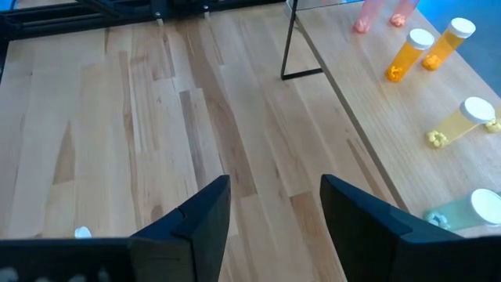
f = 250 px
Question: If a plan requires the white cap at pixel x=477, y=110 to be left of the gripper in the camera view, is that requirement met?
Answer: No

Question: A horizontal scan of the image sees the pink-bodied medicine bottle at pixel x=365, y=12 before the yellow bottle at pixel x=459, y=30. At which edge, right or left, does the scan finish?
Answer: Right

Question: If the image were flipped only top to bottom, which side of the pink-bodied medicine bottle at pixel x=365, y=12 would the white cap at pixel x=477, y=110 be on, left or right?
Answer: Right

